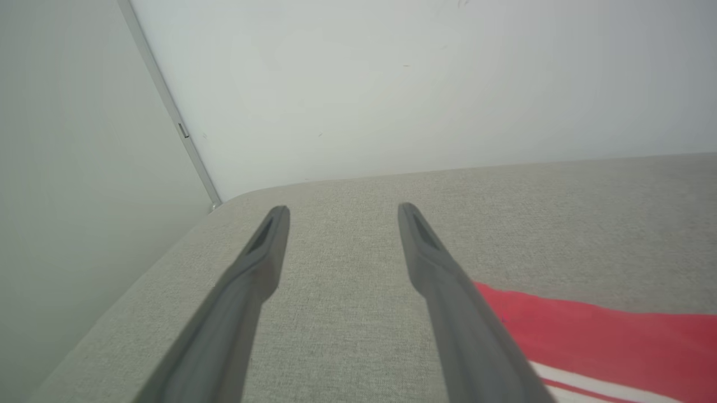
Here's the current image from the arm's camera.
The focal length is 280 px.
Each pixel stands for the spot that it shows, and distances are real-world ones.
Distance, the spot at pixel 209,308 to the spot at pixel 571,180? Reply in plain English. The distance of the spot at pixel 209,308 from the spot at pixel 571,180 is about 43.4 cm.
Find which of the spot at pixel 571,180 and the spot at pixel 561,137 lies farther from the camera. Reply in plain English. Checking the spot at pixel 571,180 against the spot at pixel 561,137, the farther from the camera turns out to be the spot at pixel 561,137.
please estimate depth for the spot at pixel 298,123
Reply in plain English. The depth at the spot at pixel 298,123 is 64.6 cm.
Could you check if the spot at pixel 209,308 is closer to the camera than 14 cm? Yes.
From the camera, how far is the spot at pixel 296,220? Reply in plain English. Measured from the camera, the spot at pixel 296,220 is 38.5 cm away.
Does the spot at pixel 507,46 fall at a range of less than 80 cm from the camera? Yes.
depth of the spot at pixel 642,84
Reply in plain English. From the lens, the spot at pixel 642,84 is about 48.9 cm away.
